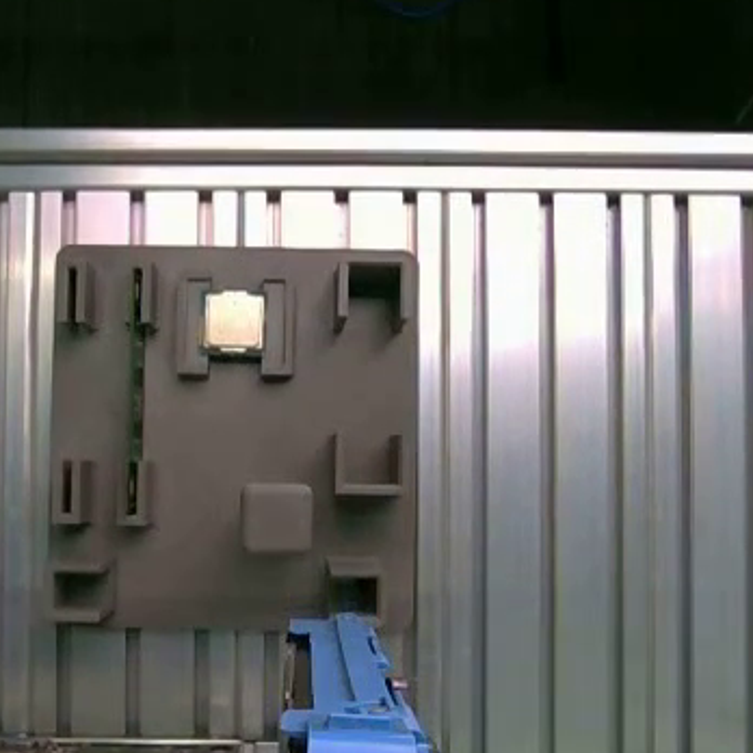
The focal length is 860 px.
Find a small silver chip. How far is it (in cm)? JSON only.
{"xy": [234, 312], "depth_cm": 47.3}
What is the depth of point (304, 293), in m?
0.484
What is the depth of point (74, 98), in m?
1.318
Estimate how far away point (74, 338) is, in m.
0.485
